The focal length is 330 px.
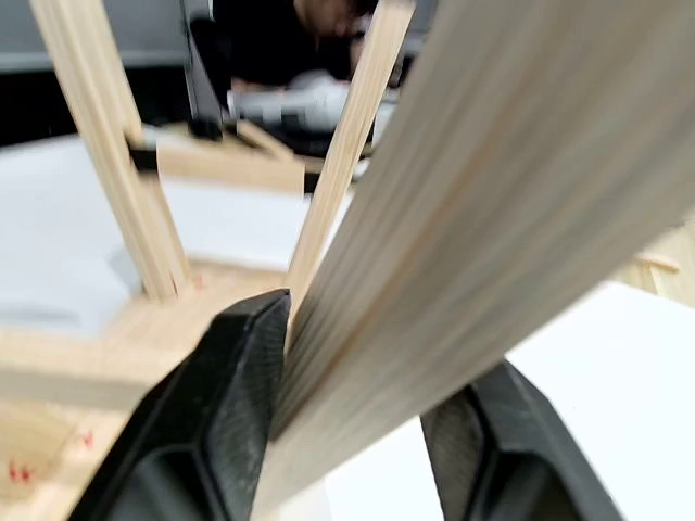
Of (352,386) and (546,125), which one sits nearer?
(546,125)

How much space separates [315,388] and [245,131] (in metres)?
0.697

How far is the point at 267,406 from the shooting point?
2.84 inches

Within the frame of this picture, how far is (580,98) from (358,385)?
55 mm

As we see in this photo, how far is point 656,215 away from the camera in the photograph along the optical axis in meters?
0.038

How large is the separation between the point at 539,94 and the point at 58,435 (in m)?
0.262

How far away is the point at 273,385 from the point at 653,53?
3.19 inches

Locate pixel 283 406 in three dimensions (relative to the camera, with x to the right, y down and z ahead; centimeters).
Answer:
(-1.6, 3.1, 8.2)

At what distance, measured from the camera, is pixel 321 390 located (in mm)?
70

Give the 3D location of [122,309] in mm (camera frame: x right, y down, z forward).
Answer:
(-186, 25, 272)

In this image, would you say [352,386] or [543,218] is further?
[352,386]

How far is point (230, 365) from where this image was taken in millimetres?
60

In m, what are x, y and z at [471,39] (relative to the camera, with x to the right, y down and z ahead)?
(0.019, -0.037, 0.050)

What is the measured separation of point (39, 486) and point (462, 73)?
250 mm

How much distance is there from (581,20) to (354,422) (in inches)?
2.82

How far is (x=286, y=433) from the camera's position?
8.1 centimetres

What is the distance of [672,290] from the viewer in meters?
0.342

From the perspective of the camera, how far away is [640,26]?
3.3 centimetres

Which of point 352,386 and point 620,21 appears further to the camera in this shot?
point 352,386

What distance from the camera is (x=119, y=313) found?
269 millimetres

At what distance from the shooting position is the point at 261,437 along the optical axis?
69 millimetres
